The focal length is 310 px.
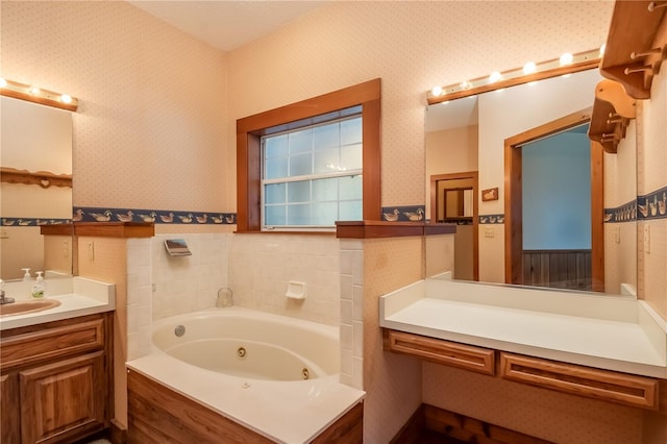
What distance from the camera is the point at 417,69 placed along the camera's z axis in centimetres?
203

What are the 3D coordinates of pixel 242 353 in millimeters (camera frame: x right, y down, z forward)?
(-719, 1040, 2443)

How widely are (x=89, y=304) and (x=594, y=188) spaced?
2801 millimetres

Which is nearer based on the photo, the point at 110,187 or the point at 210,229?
the point at 110,187

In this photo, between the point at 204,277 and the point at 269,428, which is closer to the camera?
the point at 269,428

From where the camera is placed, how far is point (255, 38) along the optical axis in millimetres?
2799

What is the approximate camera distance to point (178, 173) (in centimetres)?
267

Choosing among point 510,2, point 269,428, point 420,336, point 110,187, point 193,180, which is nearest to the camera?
point 269,428

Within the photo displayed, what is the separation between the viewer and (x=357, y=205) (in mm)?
2500

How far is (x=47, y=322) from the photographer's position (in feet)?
5.34

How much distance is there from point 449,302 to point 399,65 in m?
1.58

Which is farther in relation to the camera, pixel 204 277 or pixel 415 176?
pixel 204 277

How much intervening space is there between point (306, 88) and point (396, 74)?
0.77m

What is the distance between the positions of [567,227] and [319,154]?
1.86 m

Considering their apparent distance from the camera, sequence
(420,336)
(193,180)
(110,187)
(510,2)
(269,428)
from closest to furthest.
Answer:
1. (269,428)
2. (420,336)
3. (510,2)
4. (110,187)
5. (193,180)

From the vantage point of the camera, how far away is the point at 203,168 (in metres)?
2.85

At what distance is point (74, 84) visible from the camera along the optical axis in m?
2.14

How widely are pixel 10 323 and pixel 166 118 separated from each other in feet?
5.72

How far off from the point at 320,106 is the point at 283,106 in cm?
39

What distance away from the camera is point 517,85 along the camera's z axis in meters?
1.71

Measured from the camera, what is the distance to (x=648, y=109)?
1.25m

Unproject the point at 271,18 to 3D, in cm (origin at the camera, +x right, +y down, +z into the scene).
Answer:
(-51, -167, 254)

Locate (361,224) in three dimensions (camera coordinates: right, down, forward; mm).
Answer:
(123, 12, 1376)
